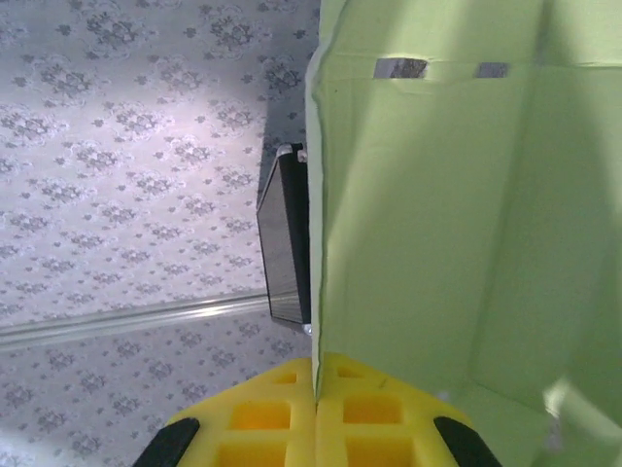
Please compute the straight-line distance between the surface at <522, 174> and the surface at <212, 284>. Straight line: 781 millimetres.
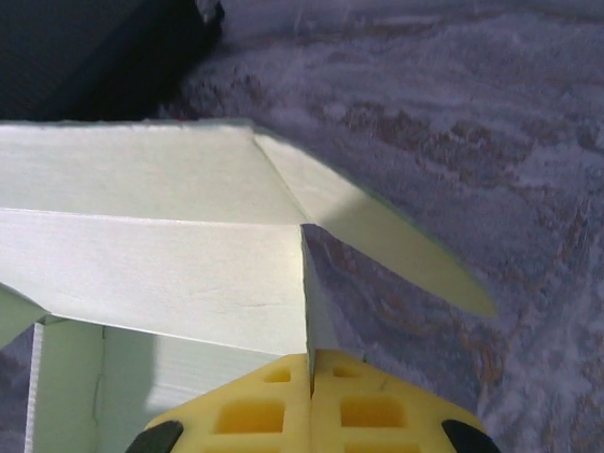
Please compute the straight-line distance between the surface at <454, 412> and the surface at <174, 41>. Straight line: 313 millimetres.
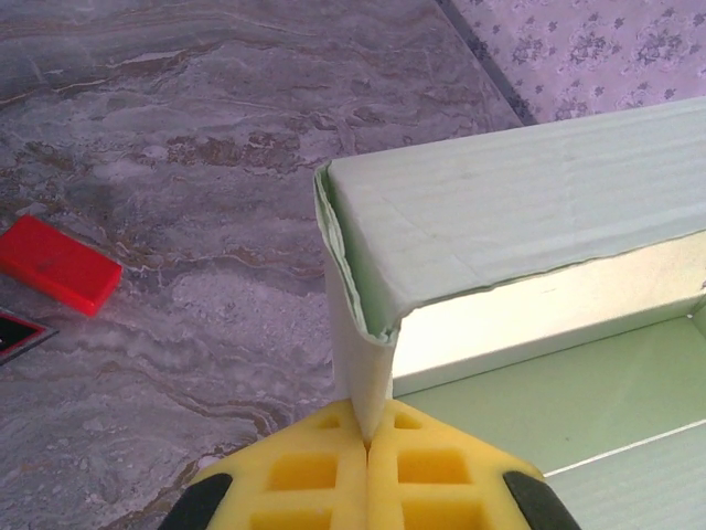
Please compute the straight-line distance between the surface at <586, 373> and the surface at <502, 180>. Straight line: 113 millimetres.
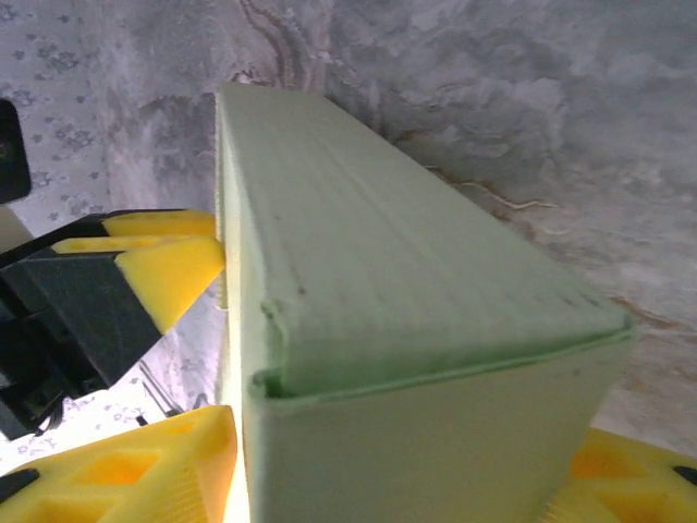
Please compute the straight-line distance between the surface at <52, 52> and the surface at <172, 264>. Straight line: 674 millimetres.
